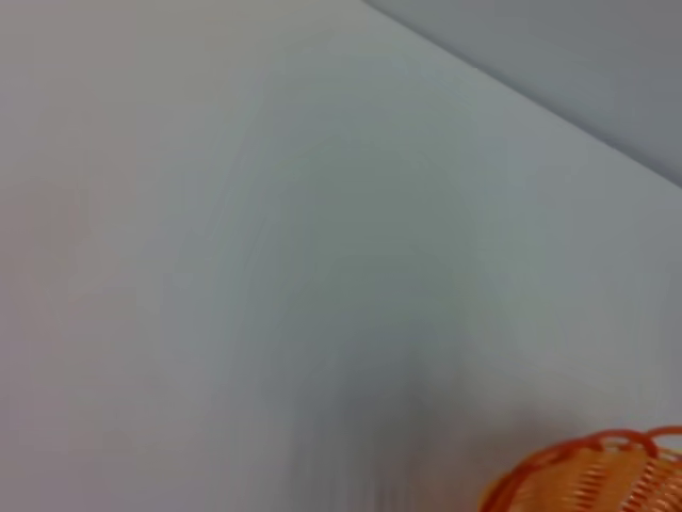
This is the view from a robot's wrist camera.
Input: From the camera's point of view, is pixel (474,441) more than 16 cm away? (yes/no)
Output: Yes.
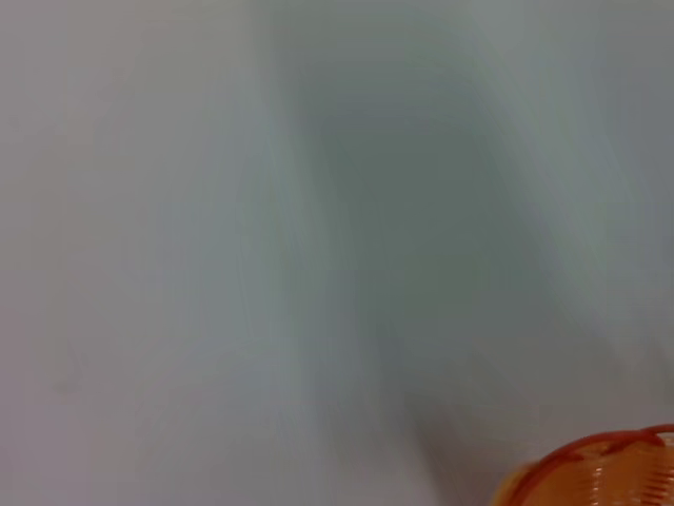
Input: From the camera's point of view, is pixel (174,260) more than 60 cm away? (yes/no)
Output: No.
